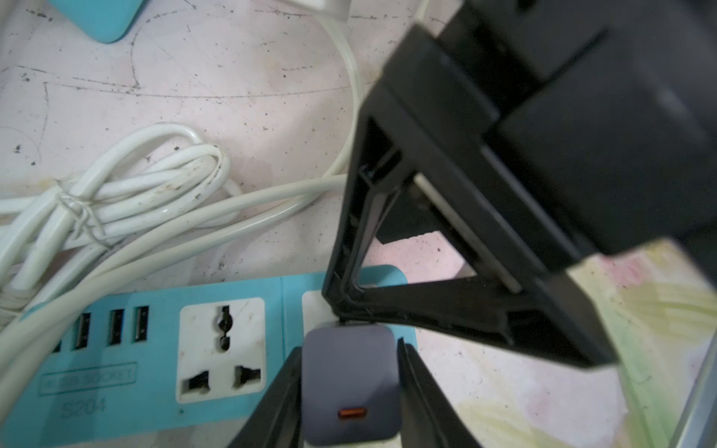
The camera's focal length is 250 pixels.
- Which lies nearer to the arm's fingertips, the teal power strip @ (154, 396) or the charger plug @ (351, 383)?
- the charger plug
